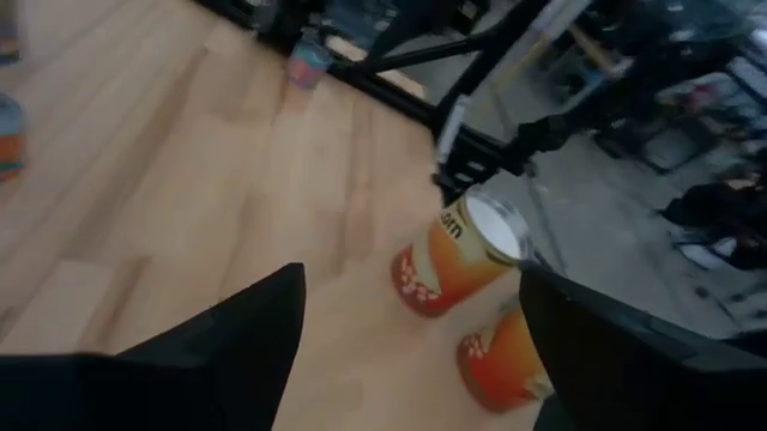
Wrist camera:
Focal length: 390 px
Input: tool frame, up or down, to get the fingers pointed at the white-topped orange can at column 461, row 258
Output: down
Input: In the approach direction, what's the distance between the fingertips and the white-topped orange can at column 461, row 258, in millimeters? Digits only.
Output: 165
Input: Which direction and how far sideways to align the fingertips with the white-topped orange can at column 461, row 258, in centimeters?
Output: right by 4.6
